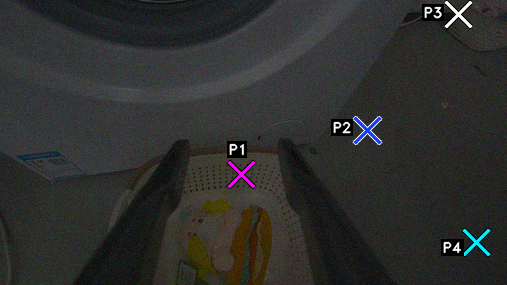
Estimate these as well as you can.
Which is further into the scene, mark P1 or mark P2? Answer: Between mark P1 and mark P2, the greater distance from the camera belongs to mark P2.
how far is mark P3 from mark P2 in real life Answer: distance from mark P2 to mark P3 is roughly 81.1 centimeters
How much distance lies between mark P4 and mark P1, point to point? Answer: distance from mark P4 to mark P1 is roughly 55.7 centimeters
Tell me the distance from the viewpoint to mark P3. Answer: The scene depth at mark P3 is 92.4 centimeters.
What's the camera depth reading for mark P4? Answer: Mark P4 sits 50.9 centimeters from the camera.
